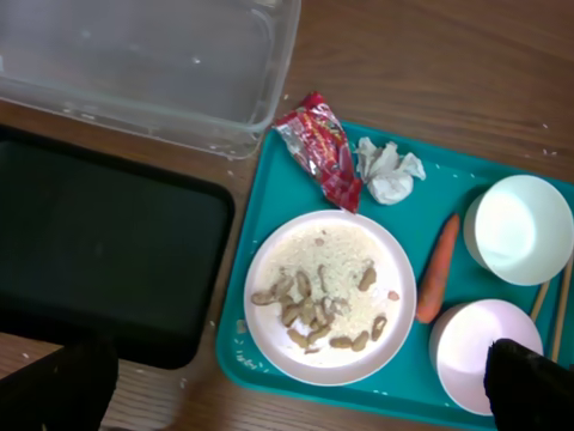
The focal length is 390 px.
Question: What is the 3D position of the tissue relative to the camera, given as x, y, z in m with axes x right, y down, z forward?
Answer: [0.094, -0.049, 0.423]

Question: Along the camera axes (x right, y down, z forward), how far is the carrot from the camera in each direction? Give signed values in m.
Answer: [0.150, 0.059, 0.429]

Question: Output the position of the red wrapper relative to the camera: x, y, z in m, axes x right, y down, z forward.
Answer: [0.018, -0.070, 0.418]

